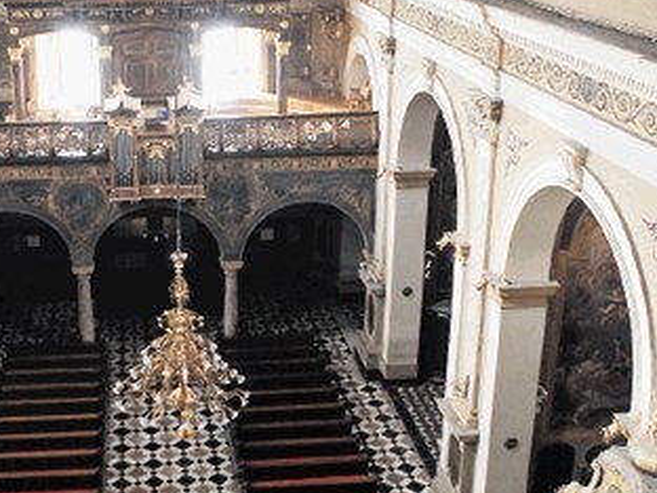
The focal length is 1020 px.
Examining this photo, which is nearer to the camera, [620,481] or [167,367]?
[620,481]

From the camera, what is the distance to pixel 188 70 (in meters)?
19.8

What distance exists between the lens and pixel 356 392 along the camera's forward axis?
1815 centimetres

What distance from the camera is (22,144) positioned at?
688 inches

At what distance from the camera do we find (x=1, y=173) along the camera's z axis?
17.5 metres

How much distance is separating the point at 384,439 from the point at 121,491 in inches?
167

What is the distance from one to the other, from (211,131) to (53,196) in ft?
10.1

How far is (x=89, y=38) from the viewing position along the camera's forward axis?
69.4 ft

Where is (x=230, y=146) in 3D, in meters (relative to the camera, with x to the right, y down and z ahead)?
(-1.75, -1.79, 18.22)

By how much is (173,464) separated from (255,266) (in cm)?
743

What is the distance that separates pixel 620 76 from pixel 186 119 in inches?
389

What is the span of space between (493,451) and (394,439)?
3.49 m

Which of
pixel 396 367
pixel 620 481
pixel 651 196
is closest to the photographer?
pixel 620 481

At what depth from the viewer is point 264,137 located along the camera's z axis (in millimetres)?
18275

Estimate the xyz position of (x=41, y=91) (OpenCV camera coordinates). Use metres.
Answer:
(-6.11, -3.28, 21.13)

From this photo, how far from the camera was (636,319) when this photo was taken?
9431 mm

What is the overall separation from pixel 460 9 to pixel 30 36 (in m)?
9.75

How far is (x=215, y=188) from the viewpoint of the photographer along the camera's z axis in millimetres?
18418

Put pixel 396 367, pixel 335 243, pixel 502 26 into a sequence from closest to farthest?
1. pixel 502 26
2. pixel 396 367
3. pixel 335 243

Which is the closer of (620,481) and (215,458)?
(620,481)

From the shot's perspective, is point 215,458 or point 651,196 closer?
point 651,196

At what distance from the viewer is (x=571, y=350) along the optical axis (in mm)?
13737

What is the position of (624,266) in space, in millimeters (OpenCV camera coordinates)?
(2596, 158, 9585)
